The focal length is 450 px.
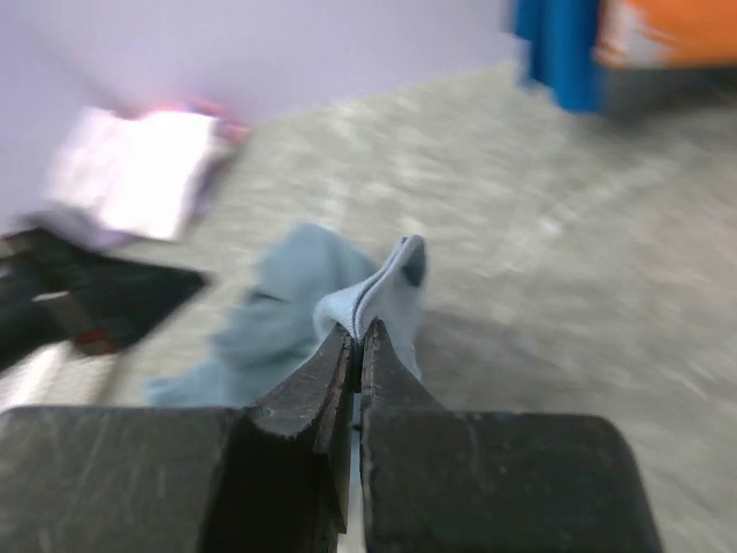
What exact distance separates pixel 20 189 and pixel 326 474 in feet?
2.919

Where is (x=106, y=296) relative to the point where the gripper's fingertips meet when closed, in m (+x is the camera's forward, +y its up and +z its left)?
(0.136, 0.004, 0.167)

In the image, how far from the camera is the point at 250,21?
630mm

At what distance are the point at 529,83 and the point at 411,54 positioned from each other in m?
0.248

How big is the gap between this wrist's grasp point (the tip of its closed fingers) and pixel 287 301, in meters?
0.253

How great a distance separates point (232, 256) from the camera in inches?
24.67

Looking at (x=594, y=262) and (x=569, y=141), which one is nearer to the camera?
(x=594, y=262)

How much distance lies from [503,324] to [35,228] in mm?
353

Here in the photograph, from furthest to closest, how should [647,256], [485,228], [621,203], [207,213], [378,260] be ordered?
[207,213]
[378,260]
[485,228]
[621,203]
[647,256]

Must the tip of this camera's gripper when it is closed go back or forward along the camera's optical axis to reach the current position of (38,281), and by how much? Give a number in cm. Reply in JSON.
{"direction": "forward", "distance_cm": 12.2}

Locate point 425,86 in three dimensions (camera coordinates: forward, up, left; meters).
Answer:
(0.624, 0.258, -0.066)

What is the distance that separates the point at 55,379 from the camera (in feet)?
2.040

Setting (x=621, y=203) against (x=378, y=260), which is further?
(x=378, y=260)

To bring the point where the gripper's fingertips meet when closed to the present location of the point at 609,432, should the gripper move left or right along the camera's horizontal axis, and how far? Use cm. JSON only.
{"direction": "right", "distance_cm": 2.3}

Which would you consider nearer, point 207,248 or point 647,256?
point 647,256

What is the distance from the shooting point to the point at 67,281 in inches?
10.61

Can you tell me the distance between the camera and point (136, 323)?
29.8cm

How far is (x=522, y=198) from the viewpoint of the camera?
466mm

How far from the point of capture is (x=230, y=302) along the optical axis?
0.581 m

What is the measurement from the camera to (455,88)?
0.594m

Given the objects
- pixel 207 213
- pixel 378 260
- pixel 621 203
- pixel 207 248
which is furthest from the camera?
pixel 207 213

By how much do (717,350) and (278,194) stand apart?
21.09 inches

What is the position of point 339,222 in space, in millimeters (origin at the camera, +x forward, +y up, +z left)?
(566, 64, 48)

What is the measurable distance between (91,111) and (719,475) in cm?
101.2

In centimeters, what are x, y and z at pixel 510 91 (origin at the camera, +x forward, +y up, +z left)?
(54.8, 22.2, -16.1)

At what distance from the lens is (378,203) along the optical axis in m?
0.552
